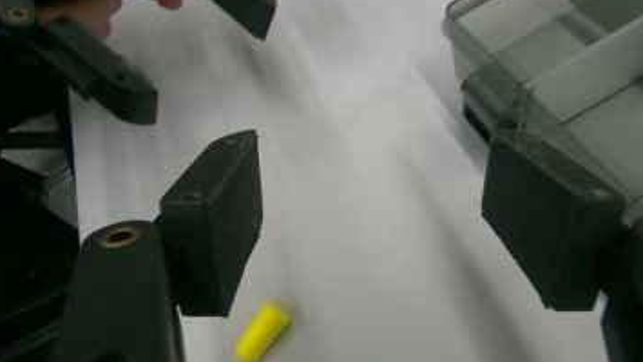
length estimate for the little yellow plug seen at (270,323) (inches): 0.9
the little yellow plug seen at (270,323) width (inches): 0.4
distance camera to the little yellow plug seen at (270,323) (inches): 5.9
